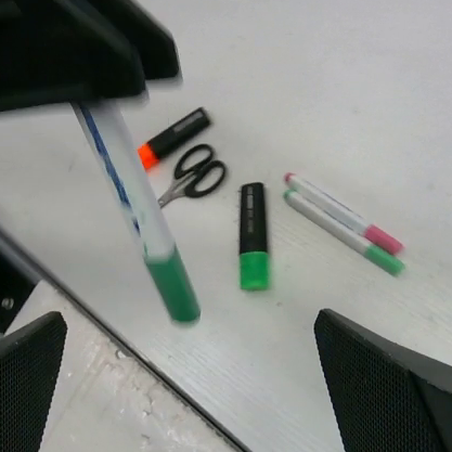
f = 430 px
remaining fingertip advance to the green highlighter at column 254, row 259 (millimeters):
165
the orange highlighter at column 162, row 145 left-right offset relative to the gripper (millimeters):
34 left
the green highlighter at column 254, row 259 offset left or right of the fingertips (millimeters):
55 right
